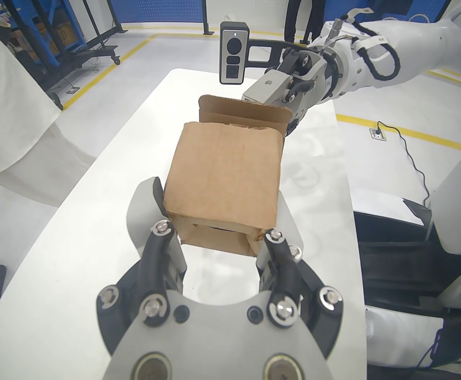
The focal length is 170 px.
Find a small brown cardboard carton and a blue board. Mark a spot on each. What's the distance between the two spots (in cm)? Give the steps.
Small brown cardboard carton: pixel (221, 186), depth ~ 10.7 cm
Blue board: pixel (128, 11), depth ~ 249.2 cm
Difference in the image plane ~ 324.9 cm
Depth difference = 249.2 - 10.7 = 238.5 cm
Total distance = sqrt(difference in the image plane**2 + depth difference**2) = sqrt(324.9**2 + 238.5**2) = 403.0 cm
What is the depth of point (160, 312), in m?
0.06
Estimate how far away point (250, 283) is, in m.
0.27
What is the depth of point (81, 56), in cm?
184.0
